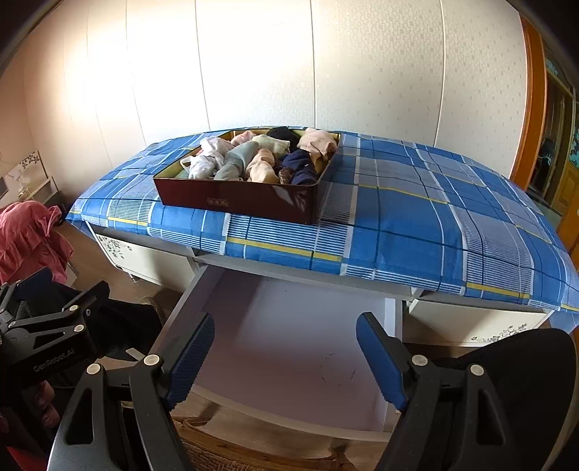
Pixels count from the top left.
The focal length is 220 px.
- depth gap the drawer at column 290, row 326 vs the point at column 285, row 365: 6.7 cm.
- straight-line distance the point at column 393, row 374 to the drawer at column 290, row 326: 42.8 cm.
- depth reading for the point at column 391, row 267: 25.3 cm.
